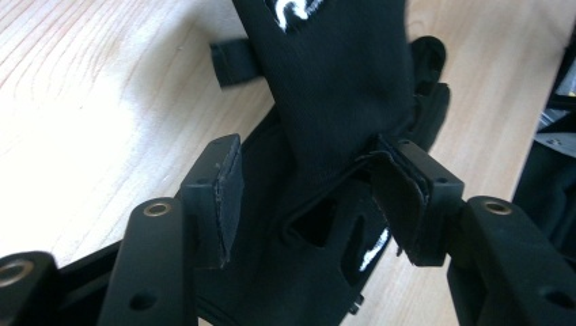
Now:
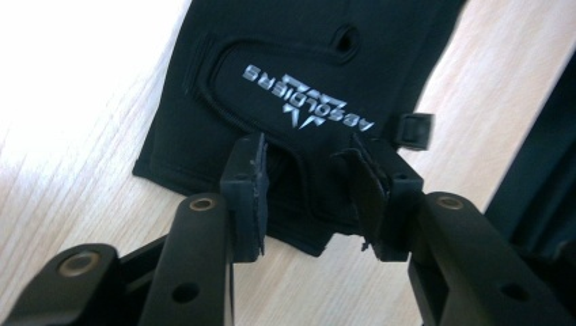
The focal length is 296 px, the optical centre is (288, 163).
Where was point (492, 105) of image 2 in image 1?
hidden
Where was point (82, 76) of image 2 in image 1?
[118, 205]
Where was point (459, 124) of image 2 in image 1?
hidden
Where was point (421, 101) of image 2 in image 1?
hidden
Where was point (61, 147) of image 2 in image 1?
hidden
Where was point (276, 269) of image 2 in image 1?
out of view
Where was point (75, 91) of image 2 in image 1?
[111, 218]
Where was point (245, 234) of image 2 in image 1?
on the gripper
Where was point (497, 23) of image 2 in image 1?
[454, 161]
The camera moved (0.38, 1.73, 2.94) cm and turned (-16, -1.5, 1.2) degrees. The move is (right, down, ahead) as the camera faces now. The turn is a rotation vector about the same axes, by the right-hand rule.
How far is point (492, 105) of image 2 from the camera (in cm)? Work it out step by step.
In image 1: hidden, so can't triangulate
Depth by eye ≈ 16.0 cm
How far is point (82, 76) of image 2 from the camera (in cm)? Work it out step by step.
In image 1: (118, 205)
Lens distortion: small
Corrected for the turn = (118, 205) rotated by (16, 1.5, -1.2) degrees = (129, 125)
Shift in y = 125 - 76 = 49 px
Pixels from centre = 125 - 163 = -38 px
Depth = (focal length × move down - pixels from centre × move ahead) / shift = (296 × 1.73 - (-38) × 2.94) / 49 = (512.08 - (-111.72)) / 49 = 623.8 / 49 = 12.7 cm
